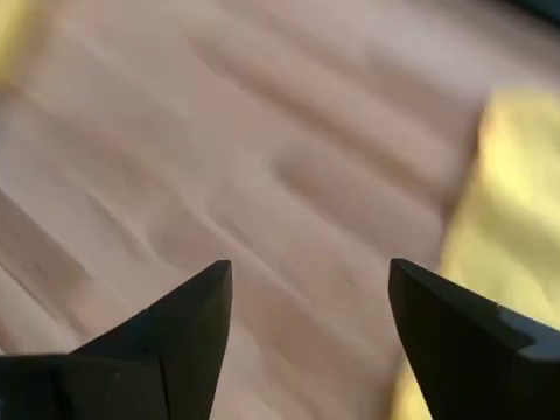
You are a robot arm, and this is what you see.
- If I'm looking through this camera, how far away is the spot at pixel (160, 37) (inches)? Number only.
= 11.9
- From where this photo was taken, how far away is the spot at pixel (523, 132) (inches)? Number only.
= 9.6
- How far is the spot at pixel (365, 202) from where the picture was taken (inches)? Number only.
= 10.0
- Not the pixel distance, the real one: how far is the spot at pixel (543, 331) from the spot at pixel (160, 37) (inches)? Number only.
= 12.6
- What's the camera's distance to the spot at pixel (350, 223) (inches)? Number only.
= 10.0
